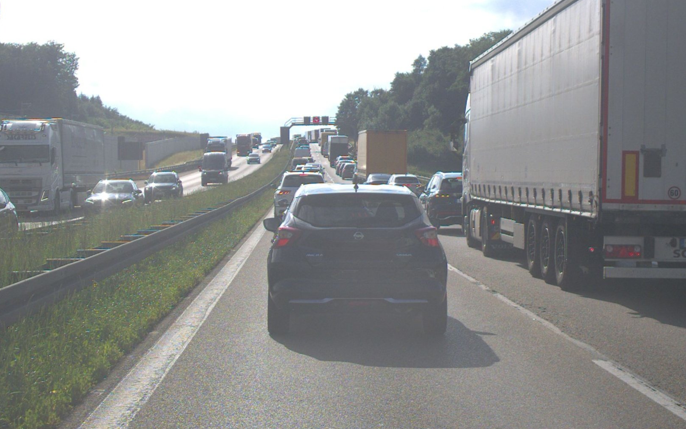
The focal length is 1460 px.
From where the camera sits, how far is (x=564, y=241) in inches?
825

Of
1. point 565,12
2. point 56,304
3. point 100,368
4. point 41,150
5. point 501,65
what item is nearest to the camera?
point 100,368

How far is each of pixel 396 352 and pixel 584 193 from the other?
6634mm

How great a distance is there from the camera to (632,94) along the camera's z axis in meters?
17.1

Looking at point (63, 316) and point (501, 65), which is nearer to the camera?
point (63, 316)

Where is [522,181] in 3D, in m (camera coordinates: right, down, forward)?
(3.02, -0.54, 24.56)

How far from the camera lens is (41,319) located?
1146 centimetres

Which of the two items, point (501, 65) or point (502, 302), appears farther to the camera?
point (501, 65)

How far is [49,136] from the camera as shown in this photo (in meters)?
60.7

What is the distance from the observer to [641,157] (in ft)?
55.9

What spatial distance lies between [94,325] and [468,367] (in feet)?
10.1

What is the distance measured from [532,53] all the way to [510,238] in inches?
200

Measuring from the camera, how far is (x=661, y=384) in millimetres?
11036

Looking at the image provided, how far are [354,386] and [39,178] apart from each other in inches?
2021

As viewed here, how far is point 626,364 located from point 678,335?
8.13ft

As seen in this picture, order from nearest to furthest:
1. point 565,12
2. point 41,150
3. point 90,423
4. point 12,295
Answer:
1. point 90,423
2. point 12,295
3. point 565,12
4. point 41,150

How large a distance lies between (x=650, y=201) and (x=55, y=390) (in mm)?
9061

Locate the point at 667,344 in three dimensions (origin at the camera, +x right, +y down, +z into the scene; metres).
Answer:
(3.06, 1.21, 13.79)

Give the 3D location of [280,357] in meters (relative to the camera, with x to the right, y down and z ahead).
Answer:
(-0.53, 1.21, 12.47)

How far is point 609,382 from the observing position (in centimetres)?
1112

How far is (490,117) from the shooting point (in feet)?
96.4

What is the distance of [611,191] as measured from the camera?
1668cm

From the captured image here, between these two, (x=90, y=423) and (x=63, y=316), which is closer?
(x=90, y=423)
